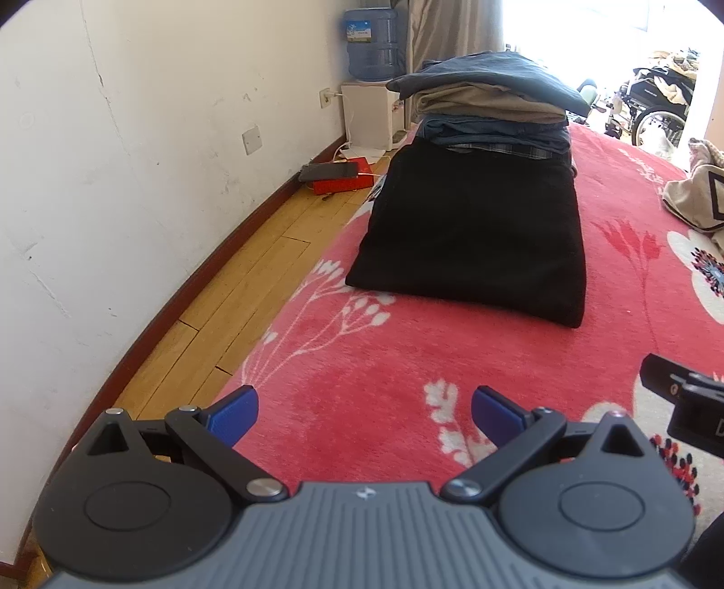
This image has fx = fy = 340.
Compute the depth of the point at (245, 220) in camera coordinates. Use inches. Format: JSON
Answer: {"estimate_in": 45.9}
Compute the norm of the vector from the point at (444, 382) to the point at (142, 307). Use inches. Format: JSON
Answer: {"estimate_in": 36.2}
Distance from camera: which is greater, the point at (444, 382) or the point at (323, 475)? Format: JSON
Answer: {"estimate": "point at (444, 382)"}
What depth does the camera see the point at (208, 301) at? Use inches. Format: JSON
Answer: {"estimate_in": 40.2}
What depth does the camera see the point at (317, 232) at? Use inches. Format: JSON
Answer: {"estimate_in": 47.5}
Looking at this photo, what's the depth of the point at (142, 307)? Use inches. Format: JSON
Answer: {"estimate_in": 32.7}
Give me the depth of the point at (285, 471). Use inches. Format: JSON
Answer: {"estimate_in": 8.7}
